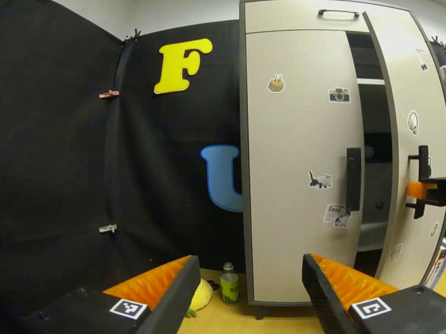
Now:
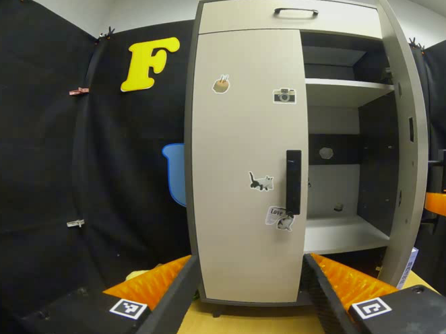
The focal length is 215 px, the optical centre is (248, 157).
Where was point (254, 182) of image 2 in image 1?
[313, 181]
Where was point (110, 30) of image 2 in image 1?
[136, 32]
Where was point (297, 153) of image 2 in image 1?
[357, 150]
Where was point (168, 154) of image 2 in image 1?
[207, 156]
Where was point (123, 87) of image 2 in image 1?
[156, 89]
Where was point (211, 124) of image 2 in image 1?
[269, 124]
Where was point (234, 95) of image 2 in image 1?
[290, 95]
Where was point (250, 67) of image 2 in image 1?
[302, 67]
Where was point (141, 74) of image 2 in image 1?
[175, 76]
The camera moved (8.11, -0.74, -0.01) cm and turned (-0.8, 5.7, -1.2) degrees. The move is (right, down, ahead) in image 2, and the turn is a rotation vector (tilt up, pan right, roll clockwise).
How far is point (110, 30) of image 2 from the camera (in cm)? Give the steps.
Same point in image 1: (136, 32)
Lens distortion: too large to triangulate
Estimated depth ≈ 81.3 cm
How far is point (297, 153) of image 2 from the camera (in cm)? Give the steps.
Same point in image 1: (357, 150)
Lens distortion: too large to triangulate
Estimated depth ≈ 41.3 cm
